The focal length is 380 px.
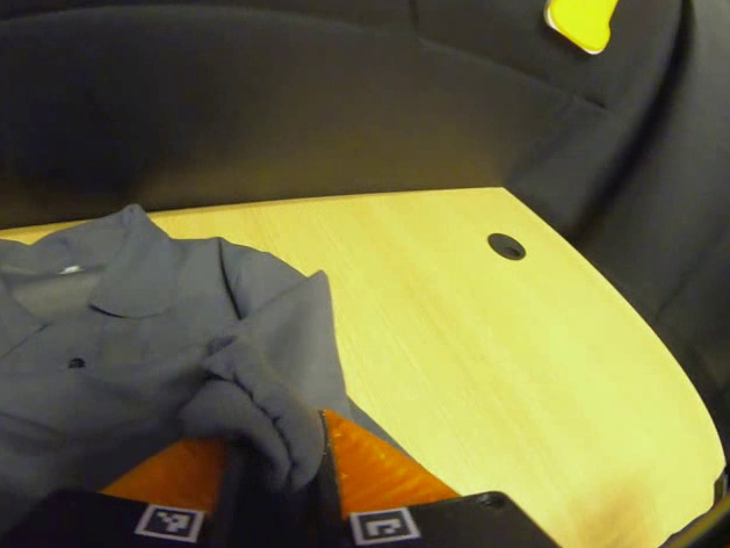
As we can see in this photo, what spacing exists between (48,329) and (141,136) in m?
0.192

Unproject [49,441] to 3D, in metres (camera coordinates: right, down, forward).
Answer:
(-0.191, 0.131, 0.150)

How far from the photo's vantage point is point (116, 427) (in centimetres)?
17.7

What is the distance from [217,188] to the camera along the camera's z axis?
328mm

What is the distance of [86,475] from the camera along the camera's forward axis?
5.72 inches

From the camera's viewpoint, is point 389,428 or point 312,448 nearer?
point 312,448

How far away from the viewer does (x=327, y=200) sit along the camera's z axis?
41.1 cm

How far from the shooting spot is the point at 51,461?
14.2 cm

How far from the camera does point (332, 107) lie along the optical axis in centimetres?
28.8

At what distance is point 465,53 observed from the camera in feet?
0.901

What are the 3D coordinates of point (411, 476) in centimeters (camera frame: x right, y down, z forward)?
(1.7, 6.8, 9.5)

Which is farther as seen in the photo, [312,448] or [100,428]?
[100,428]

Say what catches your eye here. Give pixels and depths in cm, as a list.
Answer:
- grey shirt [34, 382]: 16.9 cm
- wooden table [510, 359]: 29.7 cm

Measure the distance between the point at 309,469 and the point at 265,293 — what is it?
0.657ft

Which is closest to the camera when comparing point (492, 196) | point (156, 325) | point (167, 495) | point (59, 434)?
point (167, 495)

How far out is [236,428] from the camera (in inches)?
4.38

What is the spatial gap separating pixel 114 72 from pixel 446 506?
30.2 centimetres

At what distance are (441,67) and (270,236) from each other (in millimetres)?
245
